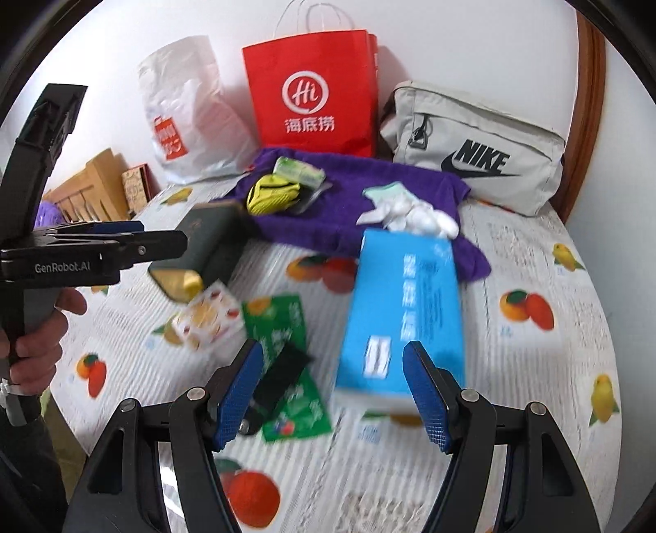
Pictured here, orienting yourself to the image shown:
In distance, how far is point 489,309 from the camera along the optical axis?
235mm

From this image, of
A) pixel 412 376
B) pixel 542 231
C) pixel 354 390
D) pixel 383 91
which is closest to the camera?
pixel 412 376

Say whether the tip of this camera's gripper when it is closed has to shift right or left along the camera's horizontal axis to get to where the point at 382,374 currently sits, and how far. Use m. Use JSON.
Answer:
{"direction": "right", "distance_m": 0.029}

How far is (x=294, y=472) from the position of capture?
151 millimetres

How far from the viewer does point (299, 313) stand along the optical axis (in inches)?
8.52

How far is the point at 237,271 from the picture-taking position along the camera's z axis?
0.296 meters

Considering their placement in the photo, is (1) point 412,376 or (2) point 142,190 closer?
(1) point 412,376

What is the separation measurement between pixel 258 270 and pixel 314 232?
81mm

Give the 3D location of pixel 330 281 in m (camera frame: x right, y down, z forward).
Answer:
(-0.003, 0.003, 0.277)

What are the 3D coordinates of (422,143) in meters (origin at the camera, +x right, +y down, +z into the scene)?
(0.147, -0.223, 0.356)

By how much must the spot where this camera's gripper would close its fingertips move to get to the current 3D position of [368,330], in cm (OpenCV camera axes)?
(2.3, -0.1, 4.1)

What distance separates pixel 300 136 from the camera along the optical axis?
42.8cm

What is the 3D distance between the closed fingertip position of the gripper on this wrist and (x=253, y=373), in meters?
0.048

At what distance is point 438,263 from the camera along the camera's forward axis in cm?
20.4

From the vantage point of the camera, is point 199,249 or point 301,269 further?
point 301,269

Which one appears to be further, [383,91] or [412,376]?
[383,91]

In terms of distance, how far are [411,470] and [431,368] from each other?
12.8 cm

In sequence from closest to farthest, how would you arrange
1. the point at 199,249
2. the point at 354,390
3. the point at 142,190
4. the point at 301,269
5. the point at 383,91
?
the point at 354,390, the point at 199,249, the point at 301,269, the point at 383,91, the point at 142,190

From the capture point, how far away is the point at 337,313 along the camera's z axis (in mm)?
250

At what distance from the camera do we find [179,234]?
143 millimetres

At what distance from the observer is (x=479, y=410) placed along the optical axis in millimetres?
63

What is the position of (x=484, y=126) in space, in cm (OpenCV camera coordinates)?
(24.8, -24.9, 30.4)

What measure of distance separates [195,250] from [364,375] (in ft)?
0.663

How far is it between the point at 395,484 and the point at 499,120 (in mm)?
503

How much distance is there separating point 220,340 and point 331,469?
0.141 metres

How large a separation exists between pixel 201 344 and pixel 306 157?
0.375m

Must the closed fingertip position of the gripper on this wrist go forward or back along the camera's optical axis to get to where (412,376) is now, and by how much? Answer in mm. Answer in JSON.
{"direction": "back", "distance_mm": 30}
